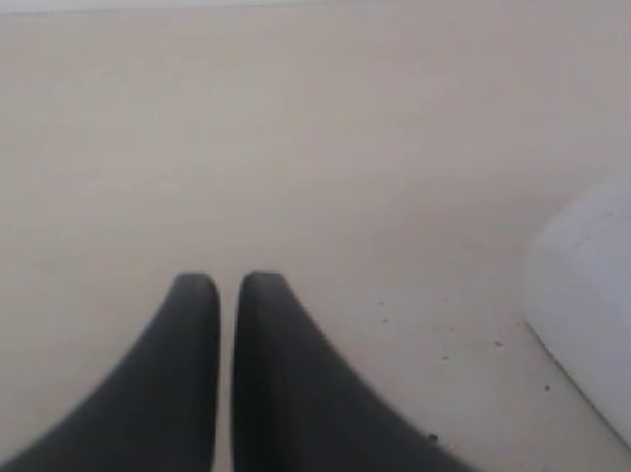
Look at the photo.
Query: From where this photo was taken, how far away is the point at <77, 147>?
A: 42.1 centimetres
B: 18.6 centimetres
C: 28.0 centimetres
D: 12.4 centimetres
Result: A: 42.1 centimetres
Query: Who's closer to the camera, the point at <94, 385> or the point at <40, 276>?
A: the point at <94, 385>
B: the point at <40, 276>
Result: A: the point at <94, 385>
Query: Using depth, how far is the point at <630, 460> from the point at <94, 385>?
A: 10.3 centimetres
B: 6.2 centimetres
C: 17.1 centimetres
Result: C: 17.1 centimetres
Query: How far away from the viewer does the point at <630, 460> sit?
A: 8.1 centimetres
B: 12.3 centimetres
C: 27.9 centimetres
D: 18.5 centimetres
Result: C: 27.9 centimetres
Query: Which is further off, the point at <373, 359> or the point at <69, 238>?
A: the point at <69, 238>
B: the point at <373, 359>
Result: A: the point at <69, 238>
